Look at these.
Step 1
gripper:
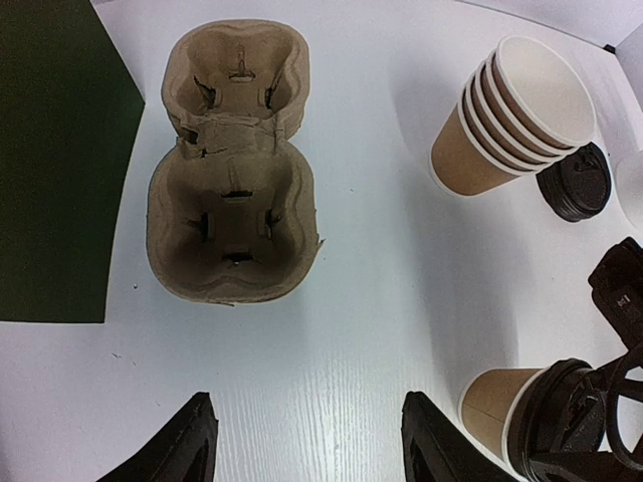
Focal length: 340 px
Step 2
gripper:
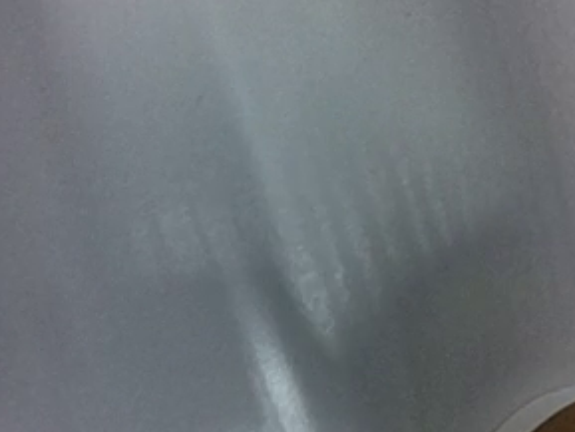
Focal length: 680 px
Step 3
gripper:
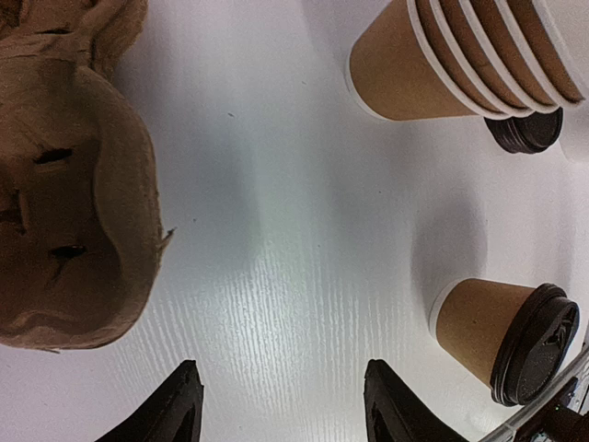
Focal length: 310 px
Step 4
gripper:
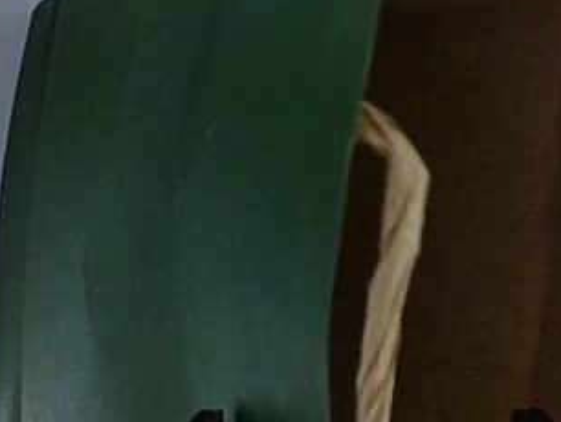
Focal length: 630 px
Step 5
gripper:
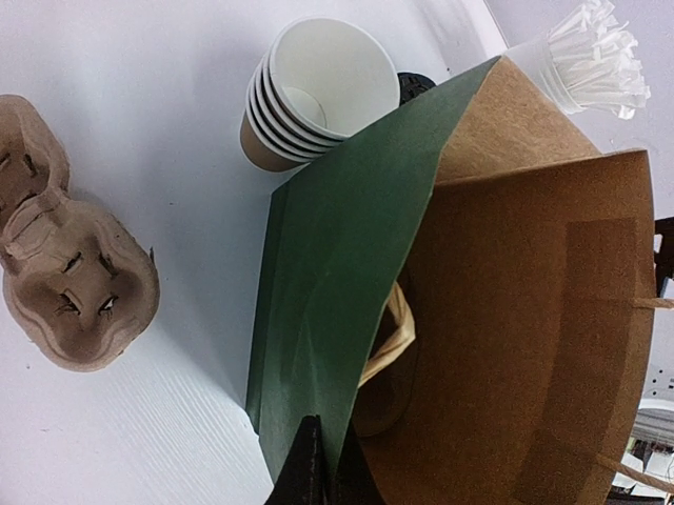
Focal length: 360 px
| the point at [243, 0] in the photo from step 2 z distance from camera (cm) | 10.9 |
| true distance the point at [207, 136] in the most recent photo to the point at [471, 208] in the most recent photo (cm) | 23.1 |
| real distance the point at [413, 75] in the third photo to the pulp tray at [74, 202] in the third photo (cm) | 16.8 |
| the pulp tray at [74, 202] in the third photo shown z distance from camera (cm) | 12.3 |
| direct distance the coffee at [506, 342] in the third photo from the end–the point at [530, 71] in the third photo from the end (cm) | 15.2 |
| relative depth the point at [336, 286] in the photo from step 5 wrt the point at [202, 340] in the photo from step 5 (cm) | -19.4 |
